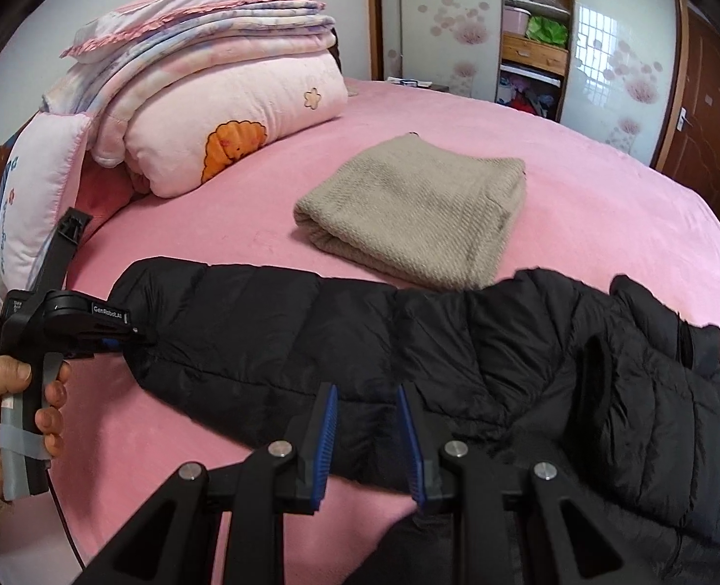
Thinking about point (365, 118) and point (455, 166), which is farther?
point (365, 118)

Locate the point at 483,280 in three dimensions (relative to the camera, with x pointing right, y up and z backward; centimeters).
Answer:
(12.3, 1.3, -28.3)

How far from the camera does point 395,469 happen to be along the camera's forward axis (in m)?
0.17

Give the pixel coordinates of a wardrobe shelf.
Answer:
(532, 48)

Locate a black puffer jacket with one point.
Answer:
[463,347]

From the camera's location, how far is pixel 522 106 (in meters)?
1.64

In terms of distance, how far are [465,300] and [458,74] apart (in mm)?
2018

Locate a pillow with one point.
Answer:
[31, 196]

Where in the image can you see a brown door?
[698, 121]

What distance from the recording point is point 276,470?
0.212 ft

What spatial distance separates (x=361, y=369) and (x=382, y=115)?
85.9 cm

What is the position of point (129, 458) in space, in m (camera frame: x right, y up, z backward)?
(-0.231, -0.159, -0.198)

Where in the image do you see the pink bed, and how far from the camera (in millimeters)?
(610, 210), 431 millimeters

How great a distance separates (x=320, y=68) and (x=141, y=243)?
604 millimetres

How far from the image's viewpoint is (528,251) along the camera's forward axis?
0.34 metres

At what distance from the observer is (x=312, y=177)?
0.51m

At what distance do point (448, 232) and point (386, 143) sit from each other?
0.704 ft

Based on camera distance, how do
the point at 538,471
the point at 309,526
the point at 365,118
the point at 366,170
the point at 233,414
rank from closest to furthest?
the point at 538,471
the point at 309,526
the point at 233,414
the point at 366,170
the point at 365,118

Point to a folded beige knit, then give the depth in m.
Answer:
(414, 220), 0.331 m

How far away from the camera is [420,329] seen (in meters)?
0.22

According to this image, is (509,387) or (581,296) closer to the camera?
(509,387)

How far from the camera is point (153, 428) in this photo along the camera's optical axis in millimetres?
222

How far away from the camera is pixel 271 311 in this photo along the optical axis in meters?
0.24
